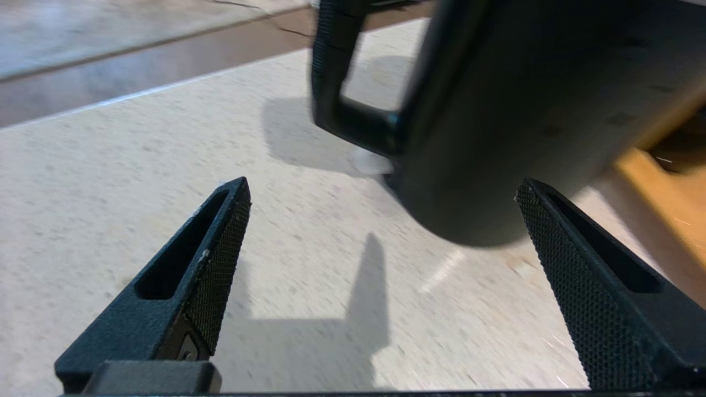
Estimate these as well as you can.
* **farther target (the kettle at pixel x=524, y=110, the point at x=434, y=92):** The point at x=434, y=92.
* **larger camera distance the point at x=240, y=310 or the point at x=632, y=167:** The point at x=632, y=167.
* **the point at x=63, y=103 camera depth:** 52 in.
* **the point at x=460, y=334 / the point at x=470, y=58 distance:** 7 in.
